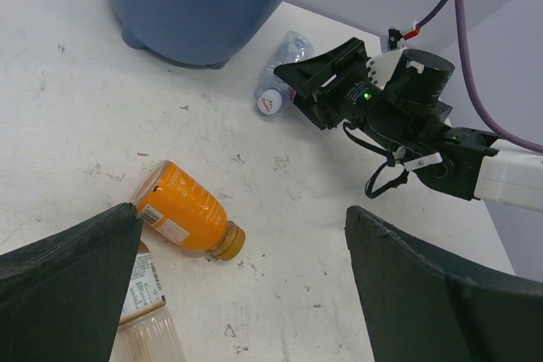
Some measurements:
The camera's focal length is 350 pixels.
Is a left pan the correct fix for the bottle at (179,208) being off-centre?
Answer: yes
If a hook dragged the bottle at (179,208) horizontally until it lined up with the picture's centre, would it move left or right?
Answer: right
Pulled directly away from the camera, would the white cap at (270,101) lead the way ahead of the bottle at (179,208)?
Answer: yes
Were the two exactly the same model, which would appear bigger in this gripper's view, the bottle at (179,208) or the white cap at (270,101)?
Answer: the bottle
